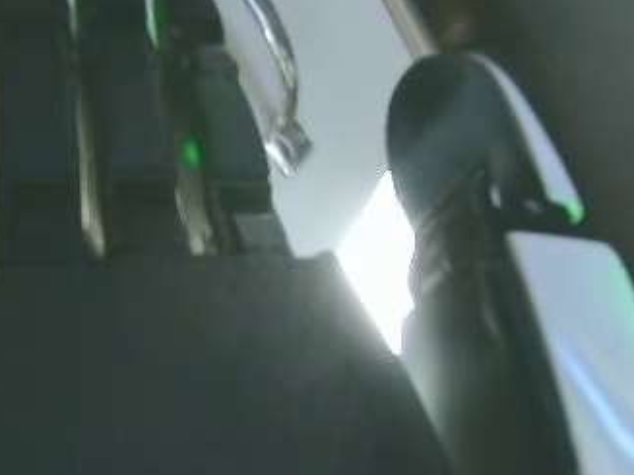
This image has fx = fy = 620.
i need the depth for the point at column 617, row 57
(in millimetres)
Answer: Roughly 859 mm from the viewpoint.
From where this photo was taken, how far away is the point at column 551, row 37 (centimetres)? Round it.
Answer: It's about 89 cm away.
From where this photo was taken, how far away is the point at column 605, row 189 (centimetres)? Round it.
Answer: I'd say 96 cm.
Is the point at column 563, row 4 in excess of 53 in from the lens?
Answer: no
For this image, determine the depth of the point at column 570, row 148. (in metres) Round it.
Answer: 0.96 m.
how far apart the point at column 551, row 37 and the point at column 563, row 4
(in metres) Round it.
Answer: ~0.05 m
